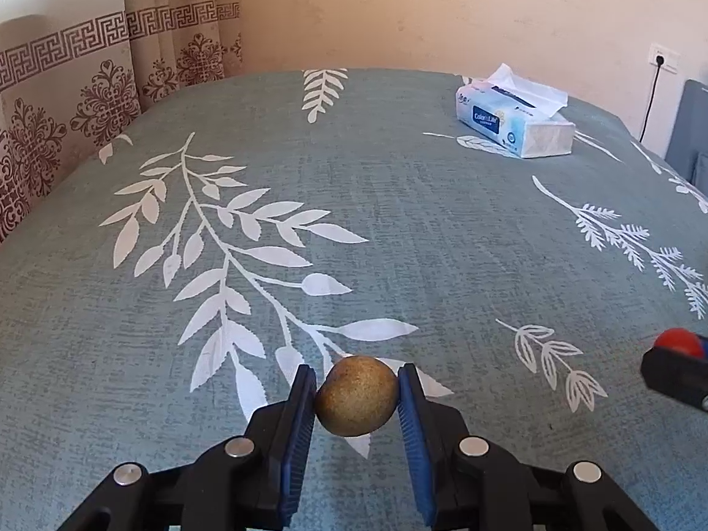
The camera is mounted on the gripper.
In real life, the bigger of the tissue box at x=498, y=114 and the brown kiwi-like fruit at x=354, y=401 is the tissue box.
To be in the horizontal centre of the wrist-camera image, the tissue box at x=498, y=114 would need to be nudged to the left.
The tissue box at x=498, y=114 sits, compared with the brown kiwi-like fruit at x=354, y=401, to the right in the photo.
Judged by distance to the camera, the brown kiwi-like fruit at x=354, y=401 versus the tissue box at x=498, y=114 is closer.
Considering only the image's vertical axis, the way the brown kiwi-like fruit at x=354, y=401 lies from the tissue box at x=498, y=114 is down.
